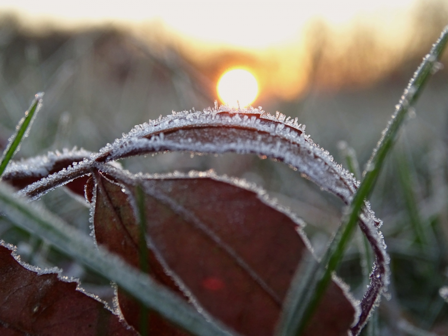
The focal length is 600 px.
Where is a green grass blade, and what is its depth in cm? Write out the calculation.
Location: (411, 201)
Edges: (399, 156), (423, 249)
Size in pixels = sqrt((423 - 399)^2 + (249 - 156)^2) = 96 px
Actual size ≈ 2.4 cm
Distance from the camera = focal length * actual size / size in pixels = 600 * 2.4 / 96 = 15.0 cm
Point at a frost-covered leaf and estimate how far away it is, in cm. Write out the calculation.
Location: (241, 141)
Edges: (131, 130), (378, 221)
Size in pixels = sqrt((378 - 131)^2 + (221 - 130)^2) = 263 px
Actual size ≈ 4.1 cm
Distance from the camera = focal length * actual size / size in pixels = 600 * 4.1 / 263 = 9.4 cm
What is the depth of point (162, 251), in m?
0.10
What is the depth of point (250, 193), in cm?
10.0
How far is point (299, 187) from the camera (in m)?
0.22
